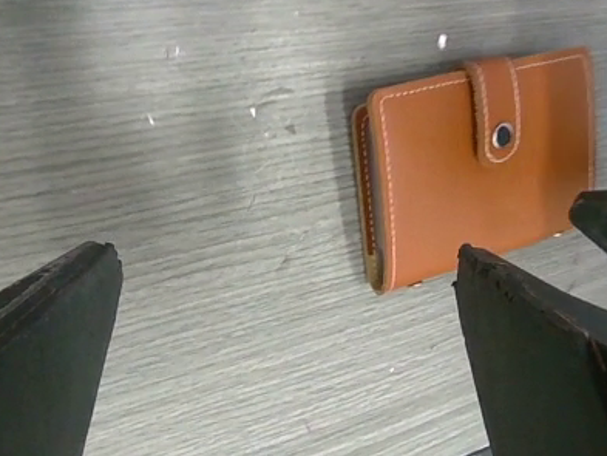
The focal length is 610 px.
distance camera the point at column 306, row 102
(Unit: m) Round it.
About 0.21 metres.

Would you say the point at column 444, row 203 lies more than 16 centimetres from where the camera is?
Yes

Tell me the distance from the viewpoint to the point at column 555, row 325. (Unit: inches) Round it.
Approximately 4 inches.

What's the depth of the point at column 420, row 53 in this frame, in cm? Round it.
I'd say 23 centimetres.

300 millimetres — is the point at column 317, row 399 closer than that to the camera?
Yes

